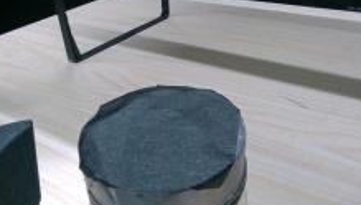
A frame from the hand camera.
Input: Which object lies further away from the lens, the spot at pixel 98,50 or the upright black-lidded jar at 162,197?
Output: That would be the spot at pixel 98,50.
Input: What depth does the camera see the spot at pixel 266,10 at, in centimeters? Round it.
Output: The spot at pixel 266,10 sits about 58 cm away.
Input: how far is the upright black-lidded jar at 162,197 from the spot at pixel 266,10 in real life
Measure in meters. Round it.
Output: I'd say 0.53 m.
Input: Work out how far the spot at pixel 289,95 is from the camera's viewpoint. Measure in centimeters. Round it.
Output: Estimated at 34 cm.
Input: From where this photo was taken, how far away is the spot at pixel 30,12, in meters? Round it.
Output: 1.35 m, roughly.
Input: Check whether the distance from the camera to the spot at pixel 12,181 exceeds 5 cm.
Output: Yes
